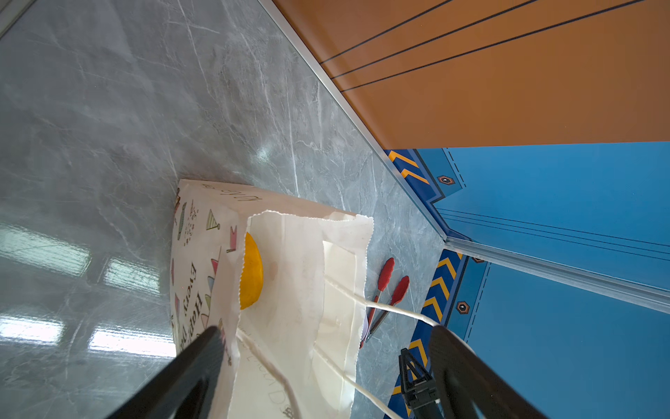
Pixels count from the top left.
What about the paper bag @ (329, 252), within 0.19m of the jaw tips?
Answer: yes
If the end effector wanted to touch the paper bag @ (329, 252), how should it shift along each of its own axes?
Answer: right 0.001m / down 0.061m / forward 0.133m
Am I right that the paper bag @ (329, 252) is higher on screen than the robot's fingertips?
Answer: yes
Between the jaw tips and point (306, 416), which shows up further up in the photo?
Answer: the jaw tips
